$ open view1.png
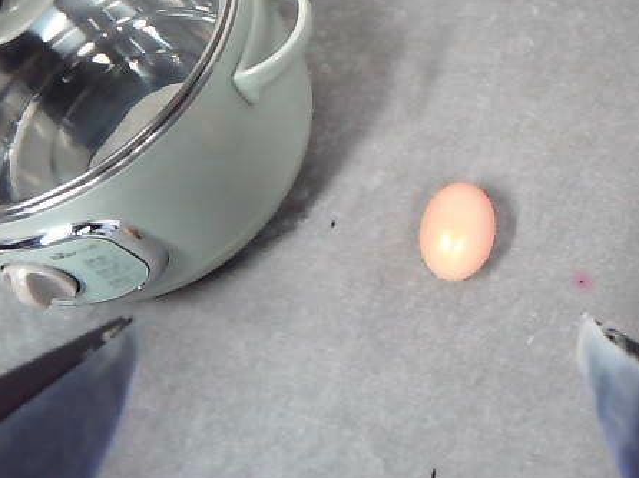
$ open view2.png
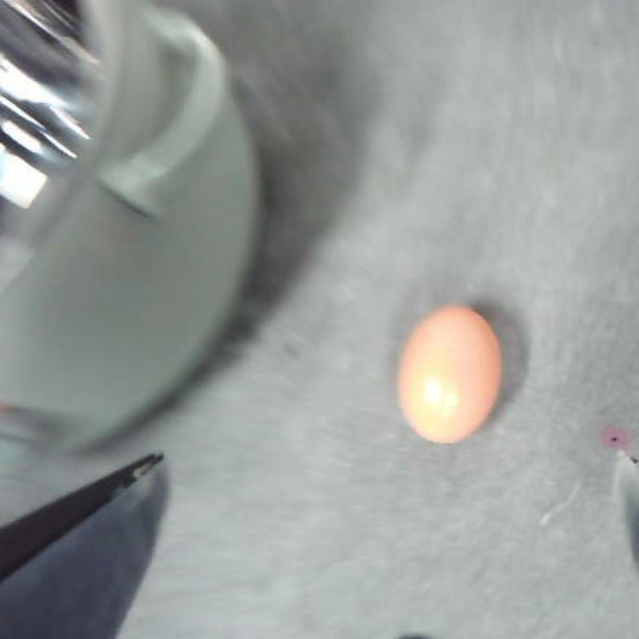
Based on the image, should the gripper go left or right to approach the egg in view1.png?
Right.

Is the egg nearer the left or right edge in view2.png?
Right.

